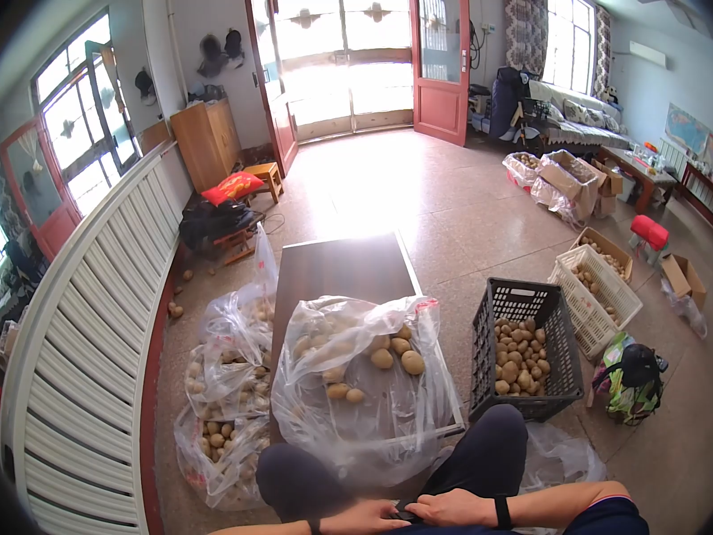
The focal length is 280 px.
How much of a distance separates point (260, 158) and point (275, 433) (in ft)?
8.10

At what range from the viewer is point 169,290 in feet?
4.18

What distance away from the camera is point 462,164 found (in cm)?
211.4

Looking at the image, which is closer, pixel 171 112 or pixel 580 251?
pixel 580 251

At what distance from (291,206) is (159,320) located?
45.48 inches

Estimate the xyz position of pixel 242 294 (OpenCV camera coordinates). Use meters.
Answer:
(-0.469, 0.110, 1.054)

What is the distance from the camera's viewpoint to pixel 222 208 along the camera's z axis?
140.2cm

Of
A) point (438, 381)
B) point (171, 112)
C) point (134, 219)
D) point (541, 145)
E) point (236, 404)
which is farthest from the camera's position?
point (541, 145)

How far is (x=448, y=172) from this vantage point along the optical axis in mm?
2049

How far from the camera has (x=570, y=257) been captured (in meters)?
1.03

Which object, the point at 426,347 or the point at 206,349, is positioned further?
the point at 206,349

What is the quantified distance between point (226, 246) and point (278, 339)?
93.3cm

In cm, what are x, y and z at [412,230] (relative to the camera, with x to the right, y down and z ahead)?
(32.4, -21.6, 157.5)

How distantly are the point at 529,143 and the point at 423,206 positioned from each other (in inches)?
60.18

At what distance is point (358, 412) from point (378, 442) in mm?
105

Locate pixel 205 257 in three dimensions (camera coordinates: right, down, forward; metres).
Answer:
(-0.959, -0.068, 1.547)

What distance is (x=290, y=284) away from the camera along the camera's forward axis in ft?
3.38

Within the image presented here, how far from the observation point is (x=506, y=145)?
2262mm

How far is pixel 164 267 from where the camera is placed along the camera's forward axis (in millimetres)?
1208

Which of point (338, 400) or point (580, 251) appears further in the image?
point (580, 251)

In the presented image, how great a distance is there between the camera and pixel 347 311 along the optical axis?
0.83m

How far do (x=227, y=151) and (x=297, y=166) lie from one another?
75.4 centimetres

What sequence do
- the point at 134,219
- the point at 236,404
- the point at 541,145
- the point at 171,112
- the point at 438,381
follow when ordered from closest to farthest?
1. the point at 438,381
2. the point at 236,404
3. the point at 134,219
4. the point at 171,112
5. the point at 541,145
